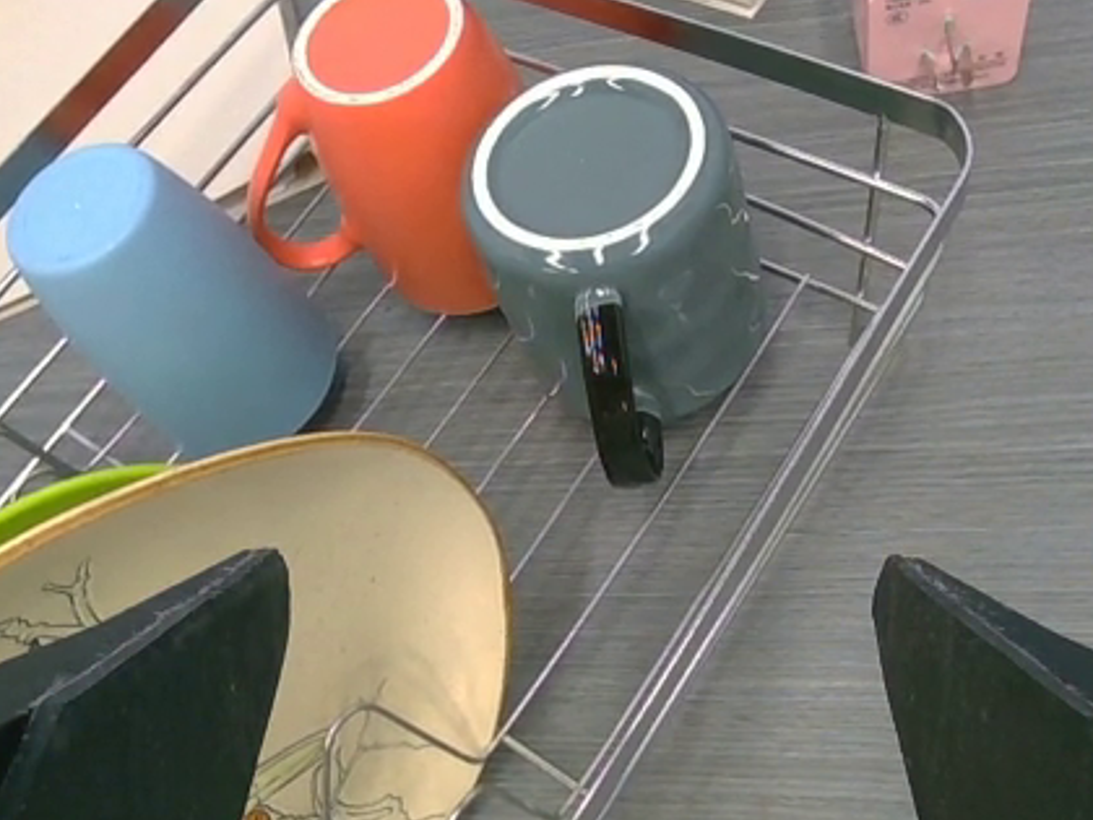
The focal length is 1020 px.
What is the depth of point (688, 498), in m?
0.37
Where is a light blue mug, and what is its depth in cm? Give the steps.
Position in the image: (188, 318)
Endpoints: (104, 376), (241, 230)
Apparent size = sqrt((241 - 104)^2 + (376 - 230)^2) = 200 px
Real size: about 6.6 cm
Distance = focal length * real size / apparent size = 1020 * 6.6 / 200 = 33.7 cm
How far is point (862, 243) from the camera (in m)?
0.34
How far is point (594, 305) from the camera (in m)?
0.29
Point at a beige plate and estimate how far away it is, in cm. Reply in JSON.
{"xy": [386, 537], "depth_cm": 25.4}
